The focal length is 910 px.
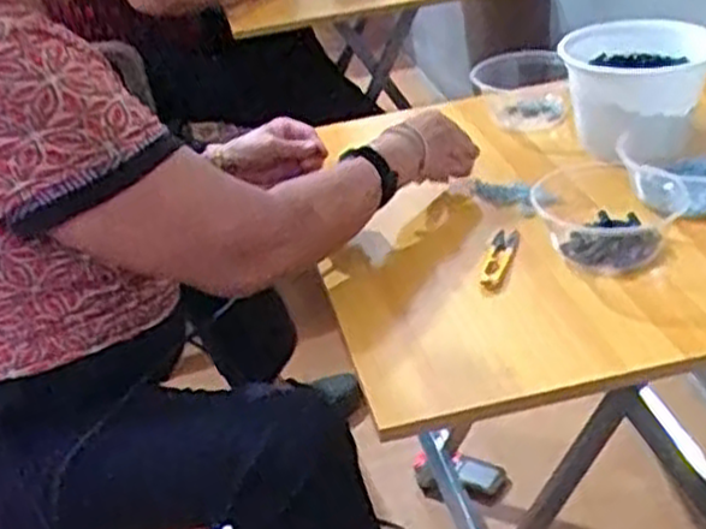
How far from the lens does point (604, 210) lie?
2.970 feet

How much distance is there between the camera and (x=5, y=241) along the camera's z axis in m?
0.792

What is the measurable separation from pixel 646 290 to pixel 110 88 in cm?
51.3

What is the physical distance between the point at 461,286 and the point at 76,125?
0.380 meters

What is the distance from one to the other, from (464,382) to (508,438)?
0.610 m

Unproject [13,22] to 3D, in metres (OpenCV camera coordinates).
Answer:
(-0.295, -0.211, 0.786)

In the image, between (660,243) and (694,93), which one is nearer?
(660,243)

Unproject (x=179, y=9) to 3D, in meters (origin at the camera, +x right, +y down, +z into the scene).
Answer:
(-0.328, -0.484, 1.716)

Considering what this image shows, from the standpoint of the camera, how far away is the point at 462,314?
2.716 feet

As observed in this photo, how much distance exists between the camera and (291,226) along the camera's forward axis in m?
0.873

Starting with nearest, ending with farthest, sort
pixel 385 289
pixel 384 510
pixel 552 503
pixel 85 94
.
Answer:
1. pixel 85 94
2. pixel 385 289
3. pixel 552 503
4. pixel 384 510

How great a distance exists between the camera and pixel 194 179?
0.806m

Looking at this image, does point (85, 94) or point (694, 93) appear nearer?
point (85, 94)

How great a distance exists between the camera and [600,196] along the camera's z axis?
938 mm

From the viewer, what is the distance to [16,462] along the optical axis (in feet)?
2.840

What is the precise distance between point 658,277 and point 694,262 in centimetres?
4.1

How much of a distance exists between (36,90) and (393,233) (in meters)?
0.432

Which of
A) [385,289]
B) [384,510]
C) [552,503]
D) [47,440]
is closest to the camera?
[47,440]

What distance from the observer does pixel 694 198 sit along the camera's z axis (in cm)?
89.7

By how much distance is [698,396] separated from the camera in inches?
51.69

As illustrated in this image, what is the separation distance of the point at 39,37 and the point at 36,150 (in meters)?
0.109

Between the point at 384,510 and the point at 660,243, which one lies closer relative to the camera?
the point at 660,243

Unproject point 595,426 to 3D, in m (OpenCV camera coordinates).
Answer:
(0.274, 0.182, 1.029)
